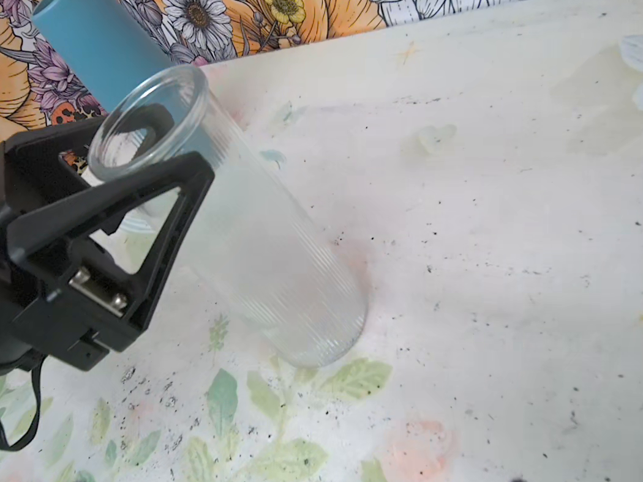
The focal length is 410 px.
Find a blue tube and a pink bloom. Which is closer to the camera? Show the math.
Blue tube: at (105, 46), depth ~ 39.4 cm
Pink bloom: at (419, 454), depth ~ 25.4 cm
Depths: 25.4 < 39.4
Answer: pink bloom
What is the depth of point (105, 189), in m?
0.164
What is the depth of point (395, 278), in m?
0.322
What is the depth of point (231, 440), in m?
0.317
